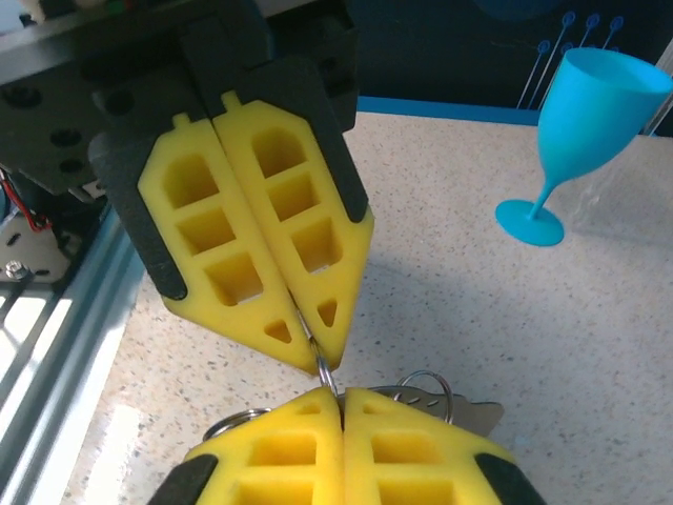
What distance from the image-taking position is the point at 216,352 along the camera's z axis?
0.298 m

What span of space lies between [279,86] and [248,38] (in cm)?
1.2

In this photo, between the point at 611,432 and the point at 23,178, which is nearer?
the point at 611,432

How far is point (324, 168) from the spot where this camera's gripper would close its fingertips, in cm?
5.5

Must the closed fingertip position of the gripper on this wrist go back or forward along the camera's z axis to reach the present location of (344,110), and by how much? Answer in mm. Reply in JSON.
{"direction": "forward", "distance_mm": 51}

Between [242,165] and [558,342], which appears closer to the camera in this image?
[242,165]

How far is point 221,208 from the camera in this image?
91mm

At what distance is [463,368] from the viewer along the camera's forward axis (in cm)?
31.1

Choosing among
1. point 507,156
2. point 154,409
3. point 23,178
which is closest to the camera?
point 154,409

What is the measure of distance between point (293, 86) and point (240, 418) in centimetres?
22.9

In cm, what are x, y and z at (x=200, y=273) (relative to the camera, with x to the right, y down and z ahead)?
(-3.0, 0.4, 9.1)

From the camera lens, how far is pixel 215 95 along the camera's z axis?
0.298 feet

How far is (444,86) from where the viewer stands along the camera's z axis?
2.107ft

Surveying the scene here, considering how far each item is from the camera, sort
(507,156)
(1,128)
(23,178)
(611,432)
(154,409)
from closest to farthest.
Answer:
1. (1,128)
2. (154,409)
3. (611,432)
4. (23,178)
5. (507,156)

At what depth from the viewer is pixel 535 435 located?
11.07 inches

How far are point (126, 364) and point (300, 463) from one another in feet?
0.842

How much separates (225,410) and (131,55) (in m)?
0.234

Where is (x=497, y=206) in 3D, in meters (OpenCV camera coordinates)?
(0.179, -0.056, 0.459)

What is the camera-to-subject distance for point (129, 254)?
36.6cm

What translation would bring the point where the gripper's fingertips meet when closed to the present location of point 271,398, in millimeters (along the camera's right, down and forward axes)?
(-46, 62, 186)

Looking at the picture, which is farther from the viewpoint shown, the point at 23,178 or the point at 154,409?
the point at 23,178

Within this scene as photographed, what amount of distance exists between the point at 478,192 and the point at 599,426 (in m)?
0.273

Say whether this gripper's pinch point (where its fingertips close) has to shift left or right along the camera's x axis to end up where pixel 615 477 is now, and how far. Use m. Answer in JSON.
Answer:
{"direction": "right", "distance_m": 0.180}

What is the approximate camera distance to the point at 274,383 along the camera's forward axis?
0.941 ft

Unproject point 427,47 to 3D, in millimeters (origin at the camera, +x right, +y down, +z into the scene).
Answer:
(130, -305, 597)

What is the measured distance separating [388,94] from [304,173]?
0.607 meters

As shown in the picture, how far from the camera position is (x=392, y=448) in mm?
72
